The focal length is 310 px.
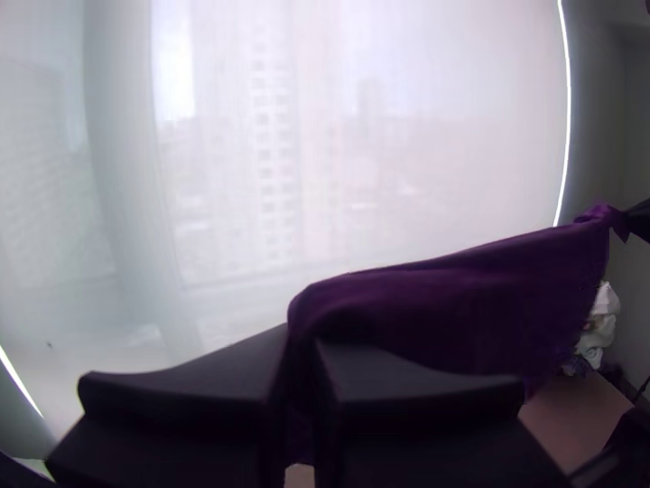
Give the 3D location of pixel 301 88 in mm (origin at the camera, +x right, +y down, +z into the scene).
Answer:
(-43, -316, 576)

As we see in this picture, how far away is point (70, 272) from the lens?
1.691ft

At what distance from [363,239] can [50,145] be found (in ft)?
2.479

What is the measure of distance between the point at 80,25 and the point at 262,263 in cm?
68.3

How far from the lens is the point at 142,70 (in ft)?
1.480

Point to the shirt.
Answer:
(466, 308)

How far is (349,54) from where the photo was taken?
1.889 feet

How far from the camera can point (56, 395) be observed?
1.916ft

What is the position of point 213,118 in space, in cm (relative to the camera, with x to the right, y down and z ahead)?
(-21.1, -24.3, 53.9)

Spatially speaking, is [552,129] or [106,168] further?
[552,129]

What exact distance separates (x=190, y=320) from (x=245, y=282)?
0.553ft

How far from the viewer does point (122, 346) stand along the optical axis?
630mm

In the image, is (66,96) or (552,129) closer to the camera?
(66,96)

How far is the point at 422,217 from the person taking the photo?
2.673ft

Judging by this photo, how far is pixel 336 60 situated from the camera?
572 mm

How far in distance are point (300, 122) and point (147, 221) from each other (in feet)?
1.229

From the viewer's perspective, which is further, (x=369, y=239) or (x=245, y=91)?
(x=369, y=239)

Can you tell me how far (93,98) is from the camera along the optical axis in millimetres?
431
